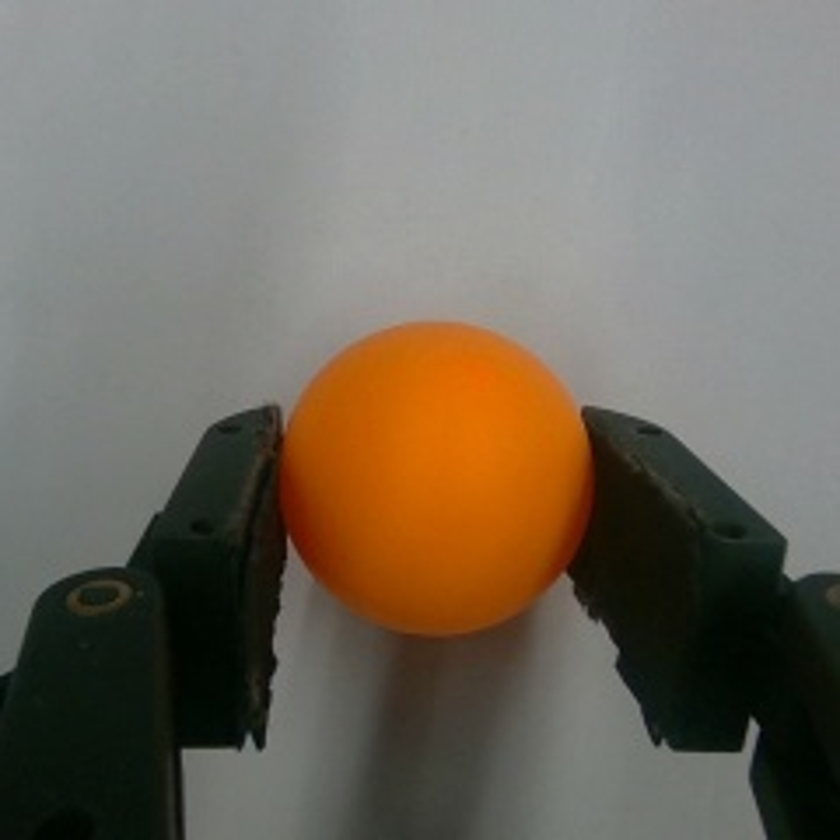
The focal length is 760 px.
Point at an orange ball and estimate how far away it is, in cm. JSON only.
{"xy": [432, 446], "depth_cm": 7.5}
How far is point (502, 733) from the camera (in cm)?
12.3
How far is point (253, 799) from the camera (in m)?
0.12
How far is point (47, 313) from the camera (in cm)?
14.2
